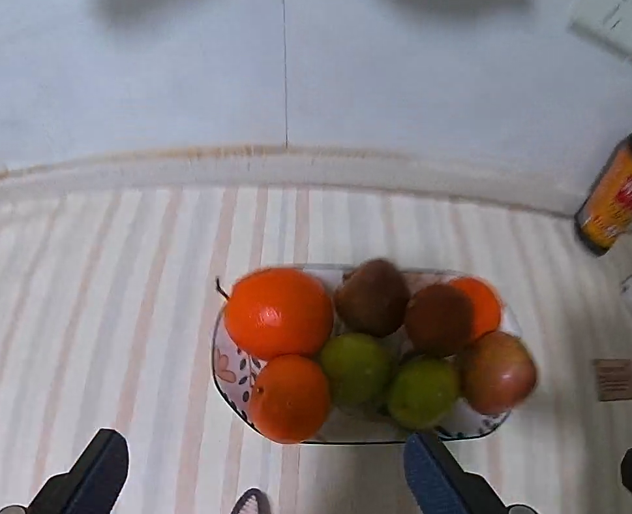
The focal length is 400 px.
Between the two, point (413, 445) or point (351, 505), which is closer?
point (413, 445)

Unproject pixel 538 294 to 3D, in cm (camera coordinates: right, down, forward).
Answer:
(24.9, 3.2, 39.7)

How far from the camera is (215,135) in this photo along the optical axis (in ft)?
1.345

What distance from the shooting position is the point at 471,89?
1.176ft

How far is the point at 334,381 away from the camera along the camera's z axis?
0.914 ft

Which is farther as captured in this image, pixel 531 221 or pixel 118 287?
pixel 531 221

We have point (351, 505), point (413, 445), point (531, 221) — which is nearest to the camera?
point (413, 445)

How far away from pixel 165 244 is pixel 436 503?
1.238 ft

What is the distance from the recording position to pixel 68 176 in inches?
16.47

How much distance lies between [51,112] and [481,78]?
448 millimetres

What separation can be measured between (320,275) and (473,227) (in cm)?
20.5

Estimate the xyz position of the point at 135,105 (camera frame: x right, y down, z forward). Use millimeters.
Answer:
(-179, -165, 367)

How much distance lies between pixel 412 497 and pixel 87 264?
0.391 m

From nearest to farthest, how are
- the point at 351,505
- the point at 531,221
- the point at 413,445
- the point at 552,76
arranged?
1. the point at 413,445
2. the point at 351,505
3. the point at 552,76
4. the point at 531,221

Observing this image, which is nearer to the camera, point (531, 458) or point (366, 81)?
point (531, 458)

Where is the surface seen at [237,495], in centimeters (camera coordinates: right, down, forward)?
(-5.7, 18.2, 26.4)

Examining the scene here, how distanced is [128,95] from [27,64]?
0.389 feet

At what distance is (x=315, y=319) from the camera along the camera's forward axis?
28.8 cm

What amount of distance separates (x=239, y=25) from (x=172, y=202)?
21.7 cm

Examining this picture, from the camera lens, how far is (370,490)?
274 millimetres

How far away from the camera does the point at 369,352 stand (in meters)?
0.285

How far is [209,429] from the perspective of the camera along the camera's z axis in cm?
29.4

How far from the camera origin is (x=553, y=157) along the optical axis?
1.368 ft
